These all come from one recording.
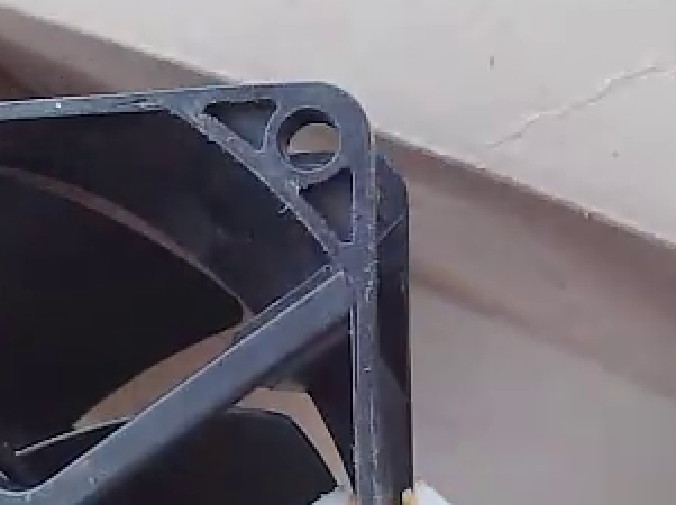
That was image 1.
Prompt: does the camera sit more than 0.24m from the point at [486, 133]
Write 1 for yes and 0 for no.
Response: 0

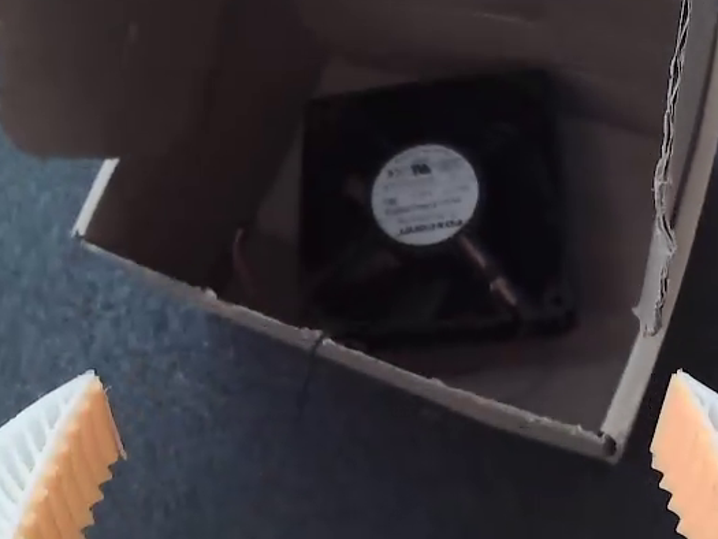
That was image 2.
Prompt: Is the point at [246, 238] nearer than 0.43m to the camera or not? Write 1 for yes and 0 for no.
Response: 1

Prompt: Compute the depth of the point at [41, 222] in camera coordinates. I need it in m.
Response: 0.359m

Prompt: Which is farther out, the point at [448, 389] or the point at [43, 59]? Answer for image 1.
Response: The point at [448, 389]

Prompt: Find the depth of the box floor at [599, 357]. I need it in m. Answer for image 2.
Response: 0.254m

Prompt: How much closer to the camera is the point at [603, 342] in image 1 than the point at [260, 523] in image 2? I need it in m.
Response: 0.064m

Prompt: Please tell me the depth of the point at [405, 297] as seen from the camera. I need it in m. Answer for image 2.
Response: 0.261m

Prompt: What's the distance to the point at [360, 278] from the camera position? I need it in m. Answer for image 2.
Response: 0.268m

